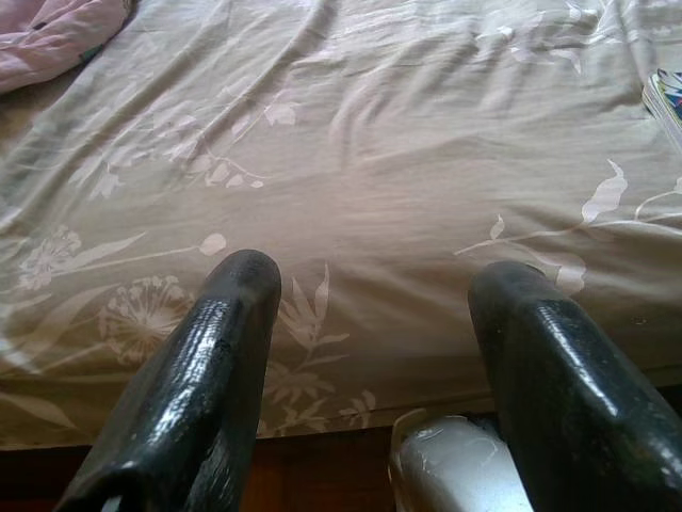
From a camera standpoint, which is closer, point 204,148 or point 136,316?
point 136,316

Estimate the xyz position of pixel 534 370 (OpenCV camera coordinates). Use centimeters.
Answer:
(3.2, 1.9, 7.0)

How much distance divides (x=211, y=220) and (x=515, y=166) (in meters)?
0.258

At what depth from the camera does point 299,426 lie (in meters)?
0.454

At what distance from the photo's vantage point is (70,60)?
48.7cm

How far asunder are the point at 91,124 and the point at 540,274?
489 millimetres

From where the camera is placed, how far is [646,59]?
0.400m

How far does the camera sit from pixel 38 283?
0.357 meters

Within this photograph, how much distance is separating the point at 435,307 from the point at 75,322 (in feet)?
0.936

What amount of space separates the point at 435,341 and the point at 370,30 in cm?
35.0

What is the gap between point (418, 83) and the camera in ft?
1.376

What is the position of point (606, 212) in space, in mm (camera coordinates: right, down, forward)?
(200, -31, 319)

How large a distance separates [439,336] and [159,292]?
22.3cm

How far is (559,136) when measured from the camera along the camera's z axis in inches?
14.36

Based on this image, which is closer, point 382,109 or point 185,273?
point 185,273

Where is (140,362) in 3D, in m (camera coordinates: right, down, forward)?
(-0.160, 0.086, 0.346)

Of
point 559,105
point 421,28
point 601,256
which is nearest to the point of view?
point 601,256

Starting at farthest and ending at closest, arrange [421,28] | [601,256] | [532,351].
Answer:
[421,28], [601,256], [532,351]

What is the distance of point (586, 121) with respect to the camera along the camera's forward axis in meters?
0.369

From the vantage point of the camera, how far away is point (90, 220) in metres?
0.383

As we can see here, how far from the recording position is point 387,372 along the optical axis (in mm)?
369

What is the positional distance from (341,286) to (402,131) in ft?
0.521
